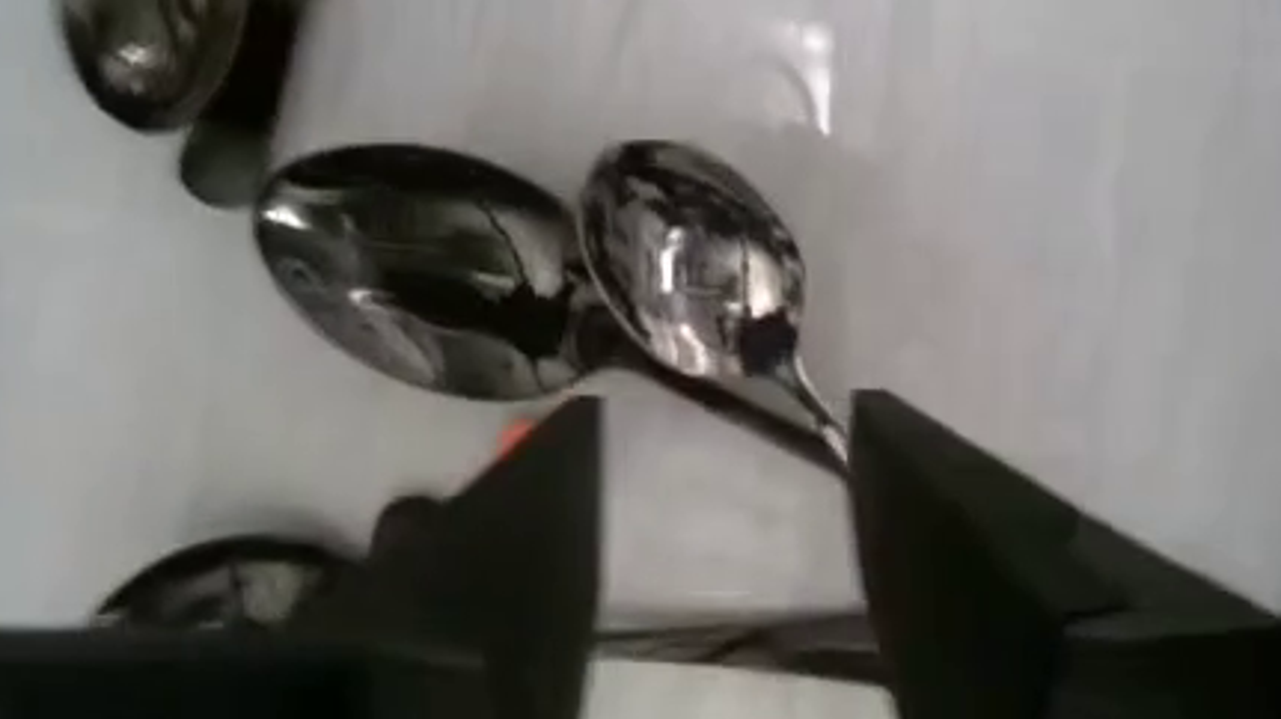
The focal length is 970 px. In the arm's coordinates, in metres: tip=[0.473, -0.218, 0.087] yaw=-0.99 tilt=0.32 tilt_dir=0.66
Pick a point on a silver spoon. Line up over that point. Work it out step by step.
Silver spoon: at (699, 239)
Spot straight below the gripper: (680, 351)
Error right in the image ≈ 0.002 m
Error up in the image ≈ 0.023 m
Image right, in the arm's axes = (cos(yaw), sin(yaw)) = (cos(-0.99), sin(-0.99)) = (0.549, -0.836)
Image up, in the arm's axes = (-sin(yaw), cos(yaw)) = (0.836, 0.549)
Move = error right · image right + error up · image up = 0.002 · (0.549, -0.836) + 0.023 · (0.836, 0.549) = (0.020, 0.011) m
New position = tip + move = (0.473, -0.218) + (0.020, 0.011) = (0.493, -0.207) m
Distance to move = √(0.020² + 0.011²) = 0.023 m
Lined up before the move (within 0.02 m)? 0.023 ≥ 0.02, so no
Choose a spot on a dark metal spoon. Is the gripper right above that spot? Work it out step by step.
Dark metal spoon: at (414, 242)
Spot straight below the gripper: (680, 351)
Error right in the image ≈ -0.048 m
Error up in the image ≈ 0.022 m
Image right, in the arm's axes = (cos(yaw), sin(yaw)) = (cos(-0.99), sin(-0.99)) = (0.549, -0.836)
Image up, in the arm's axes = (-sin(yaw), cos(yaw)) = (0.836, 0.549)
Move = error right · image right + error up · image up = -0.048 · (0.549, -0.836) + 0.022 · (0.836, 0.549) = (-0.008, 0.052) m
New position = tip + move = (0.473, -0.218) + (-0.008, 0.052) = (0.465, -0.166) m
Distance to move = √((-0.008)² + 0.052²) = 0.053 m
Lined up (within 0.02 m)? 0.053 ≥ 0.02, so no
